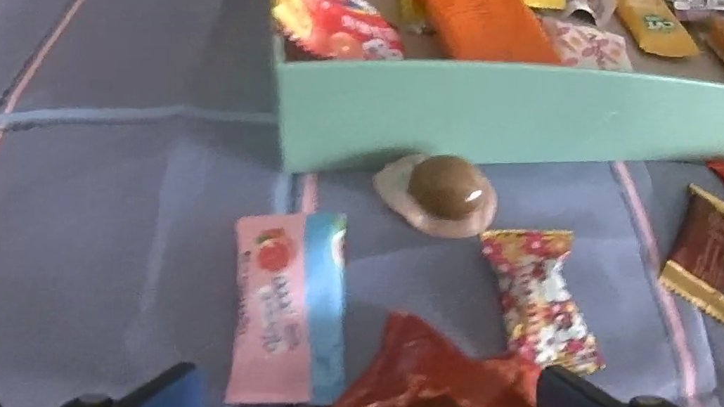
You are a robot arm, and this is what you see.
Sweeping a ruler's edge top-to-bottom across the picture, which object does it meet first, the crinkly red wrapper at column 426, row 398 or the small wrapper at column 699, row 270? Return JSON.
=> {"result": "the small wrapper"}
With x increasing toward the image's left edge, which of the small wrapper at column 699, row 270 or the crinkly red wrapper at column 426, row 398 has the smaller x? Return JSON.
=> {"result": "the small wrapper"}
A person faces the camera. To push the crinkly red wrapper at column 426, row 398 toward the small wrapper at column 699, row 270, which way should they slide it, their left or right? Return JSON.
=> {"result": "left"}
